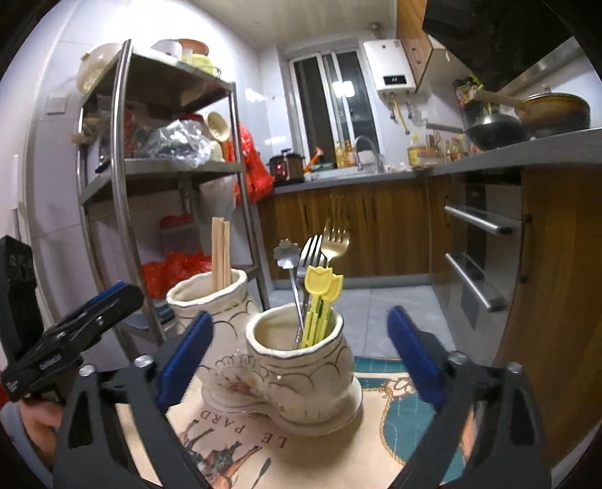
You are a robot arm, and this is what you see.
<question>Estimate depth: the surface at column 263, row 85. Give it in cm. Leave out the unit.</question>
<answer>181.2</answer>
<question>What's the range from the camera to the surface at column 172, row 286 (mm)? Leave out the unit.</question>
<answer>611</answer>
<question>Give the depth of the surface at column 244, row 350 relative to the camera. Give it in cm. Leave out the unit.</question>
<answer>17.8</answer>
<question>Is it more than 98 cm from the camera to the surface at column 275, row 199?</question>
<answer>yep</answer>
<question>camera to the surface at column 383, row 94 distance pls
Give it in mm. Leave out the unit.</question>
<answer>1610</answer>
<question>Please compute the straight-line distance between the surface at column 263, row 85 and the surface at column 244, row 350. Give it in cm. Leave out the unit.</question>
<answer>234.8</answer>
